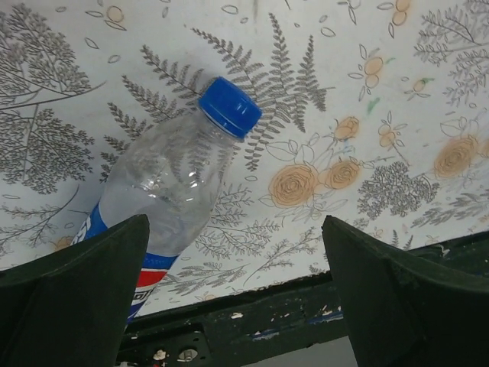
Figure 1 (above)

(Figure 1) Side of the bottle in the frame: left.
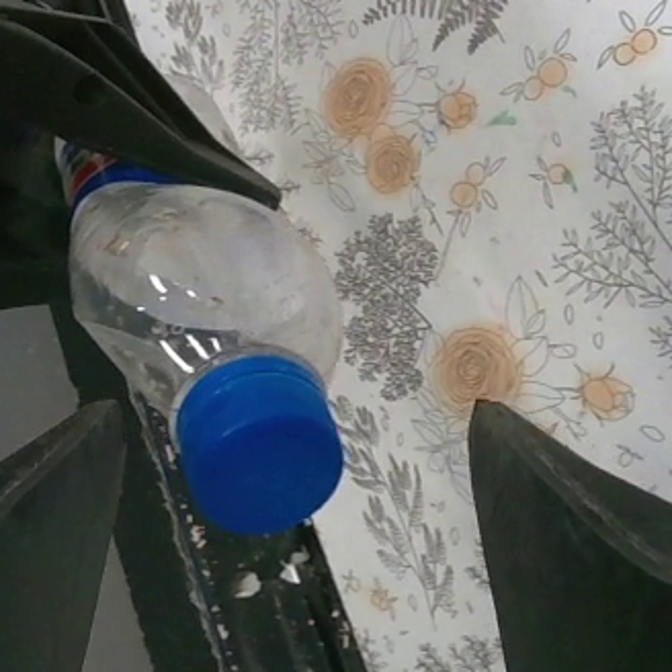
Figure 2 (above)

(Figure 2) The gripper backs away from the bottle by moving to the right.
